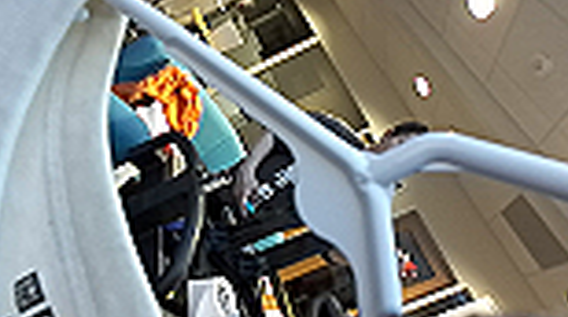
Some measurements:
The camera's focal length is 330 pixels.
Q1. Can you tell how far point (219,248) is from the camera? In feet, please.
A1. About 3.7 ft from the camera.

Q2. Give the 3D distance separating point (160,230) and point (271,263). In feet, please.
A2. I get 1.9 ft.

Q3. Give me the range from the camera to point (300,252). In feet, please.
A3. I'd estimate 4.1 ft.

Q4. What is the distance between the camera and point (296,256)? In feet, please.
A4. Around 4.1 ft.

Q5. Give the 3D distance separating point (296,256) and point (219,248). In feet, please.
A5. It comes to 1.0 ft.

